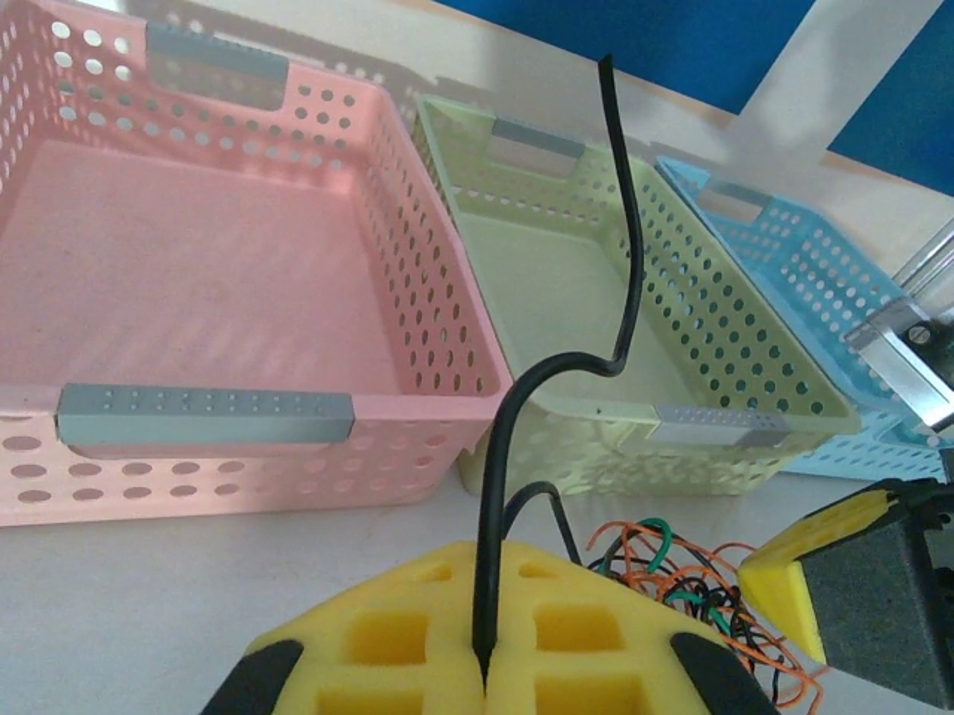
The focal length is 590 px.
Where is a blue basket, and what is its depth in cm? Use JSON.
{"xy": [810, 271], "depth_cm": 57.7}
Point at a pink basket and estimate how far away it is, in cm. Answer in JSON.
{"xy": [227, 227], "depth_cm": 35.7}
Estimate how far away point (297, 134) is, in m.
0.397
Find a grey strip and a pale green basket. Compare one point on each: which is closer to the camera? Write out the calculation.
Grey strip: at (97, 413), depth ≈ 15.3 cm
Pale green basket: at (552, 252), depth ≈ 48.9 cm
Depths: 15.3 < 48.9
Answer: grey strip
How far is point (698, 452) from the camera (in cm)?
28.7
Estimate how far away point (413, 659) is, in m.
0.065
